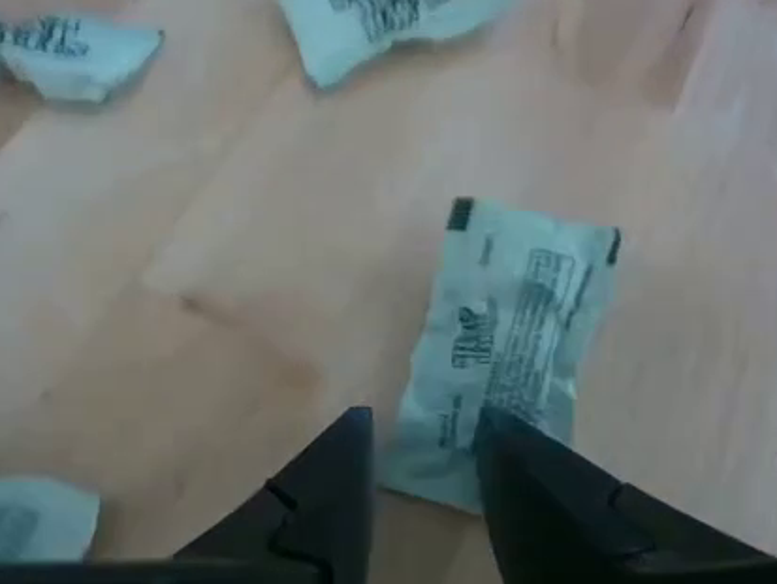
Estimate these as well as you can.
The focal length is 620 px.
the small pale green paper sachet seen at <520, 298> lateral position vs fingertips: 1.5 cm to the right
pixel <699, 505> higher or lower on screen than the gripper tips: lower
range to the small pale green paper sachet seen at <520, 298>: 11.4 cm
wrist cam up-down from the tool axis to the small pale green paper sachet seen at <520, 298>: 2.2 cm up
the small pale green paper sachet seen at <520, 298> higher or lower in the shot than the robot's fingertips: higher
